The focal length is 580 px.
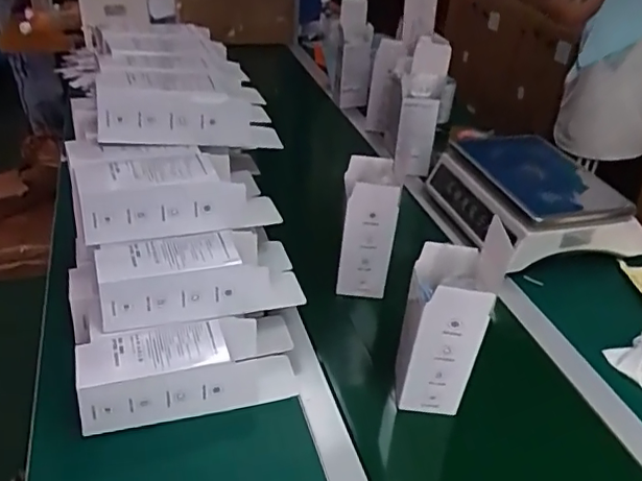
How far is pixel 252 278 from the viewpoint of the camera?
69.5 centimetres

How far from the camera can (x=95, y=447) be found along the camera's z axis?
0.64 m

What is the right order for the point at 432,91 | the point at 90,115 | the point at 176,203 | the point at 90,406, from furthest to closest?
the point at 432,91 > the point at 90,115 > the point at 176,203 > the point at 90,406

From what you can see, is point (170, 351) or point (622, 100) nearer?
point (170, 351)

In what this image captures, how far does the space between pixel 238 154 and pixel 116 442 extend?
46.5cm

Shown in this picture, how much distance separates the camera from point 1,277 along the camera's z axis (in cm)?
188.7

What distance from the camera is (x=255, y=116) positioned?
84.9cm

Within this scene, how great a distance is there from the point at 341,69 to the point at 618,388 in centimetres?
89.3

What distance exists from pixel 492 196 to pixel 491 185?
2.9 cm

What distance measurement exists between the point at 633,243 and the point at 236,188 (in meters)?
0.65

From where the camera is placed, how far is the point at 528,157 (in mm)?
1008

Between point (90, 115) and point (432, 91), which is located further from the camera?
point (432, 91)

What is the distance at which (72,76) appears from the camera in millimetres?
1478

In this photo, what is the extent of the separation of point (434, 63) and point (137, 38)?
0.55 meters

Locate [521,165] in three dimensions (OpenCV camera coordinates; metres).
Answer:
(0.344, -0.129, 1.003)

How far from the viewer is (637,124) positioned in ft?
4.14

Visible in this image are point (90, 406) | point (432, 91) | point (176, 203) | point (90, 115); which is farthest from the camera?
point (432, 91)

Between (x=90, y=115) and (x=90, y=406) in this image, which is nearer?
(x=90, y=406)

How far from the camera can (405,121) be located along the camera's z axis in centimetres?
106.1

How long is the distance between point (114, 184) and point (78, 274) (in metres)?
0.16

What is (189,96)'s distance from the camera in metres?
0.74

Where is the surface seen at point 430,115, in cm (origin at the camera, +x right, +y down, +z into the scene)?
(20.7, -23.7, 110.3)

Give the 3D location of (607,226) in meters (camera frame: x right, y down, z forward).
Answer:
(0.439, -0.021, 0.899)
